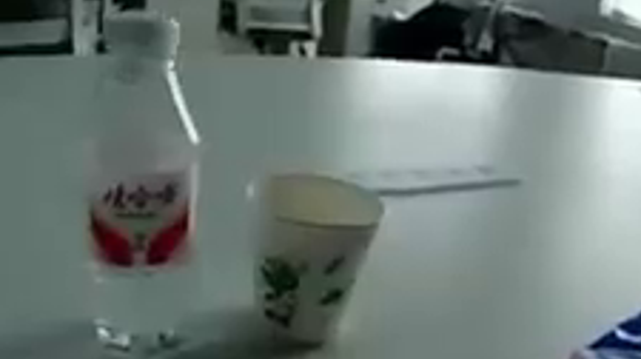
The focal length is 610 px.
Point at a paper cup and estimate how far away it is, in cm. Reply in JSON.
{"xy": [306, 237], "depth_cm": 30.1}
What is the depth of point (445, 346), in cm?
34.7
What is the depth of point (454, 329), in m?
0.364
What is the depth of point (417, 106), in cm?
87.1
